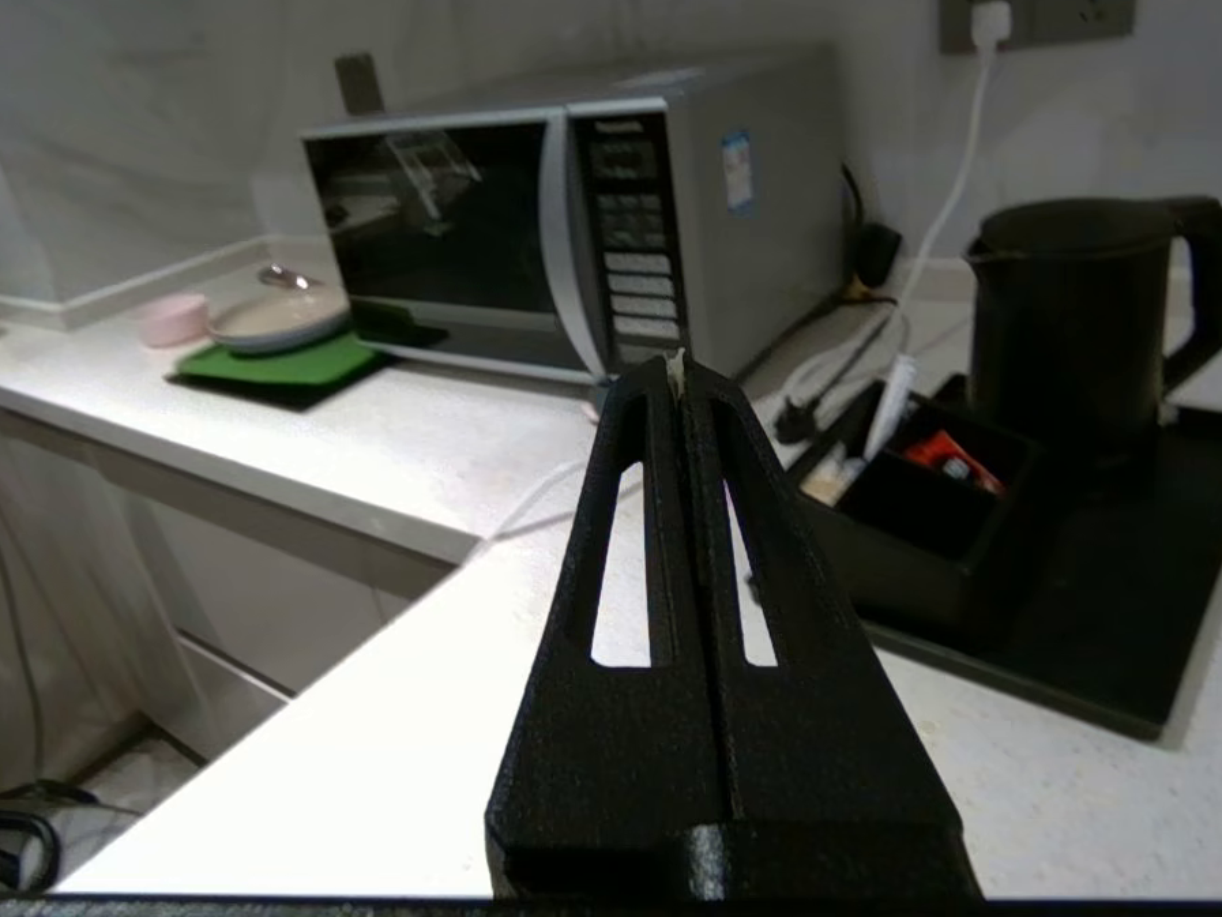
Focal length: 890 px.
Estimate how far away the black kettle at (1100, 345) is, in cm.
59.9
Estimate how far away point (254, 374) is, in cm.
104.9
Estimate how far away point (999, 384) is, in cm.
62.4
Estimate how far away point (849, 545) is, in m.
0.51
